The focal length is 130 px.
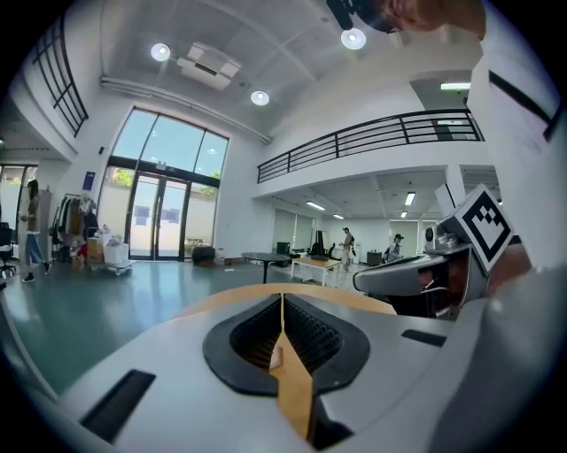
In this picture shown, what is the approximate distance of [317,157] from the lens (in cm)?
292.3

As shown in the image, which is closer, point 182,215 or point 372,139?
point 372,139

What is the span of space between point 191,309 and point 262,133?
5601mm

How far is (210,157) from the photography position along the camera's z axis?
3626mm

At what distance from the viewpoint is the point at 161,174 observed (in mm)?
2726

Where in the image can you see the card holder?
(276, 358)

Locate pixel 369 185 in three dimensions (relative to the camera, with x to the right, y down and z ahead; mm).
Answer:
(2146, -1113, 2806)

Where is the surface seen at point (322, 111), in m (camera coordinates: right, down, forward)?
(1.105, -3.239, 2.831)

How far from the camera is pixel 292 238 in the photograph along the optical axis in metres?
6.195

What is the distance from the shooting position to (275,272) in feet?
12.966

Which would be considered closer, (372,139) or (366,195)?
(372,139)

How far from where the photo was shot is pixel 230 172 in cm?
394.4

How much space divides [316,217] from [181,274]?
19.345 feet

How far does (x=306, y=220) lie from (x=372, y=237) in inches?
131.12

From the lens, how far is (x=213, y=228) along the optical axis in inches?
152.51

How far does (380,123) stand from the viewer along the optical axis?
6.102 feet

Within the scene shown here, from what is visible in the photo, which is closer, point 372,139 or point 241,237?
point 372,139

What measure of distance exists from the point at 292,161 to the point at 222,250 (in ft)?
10.648
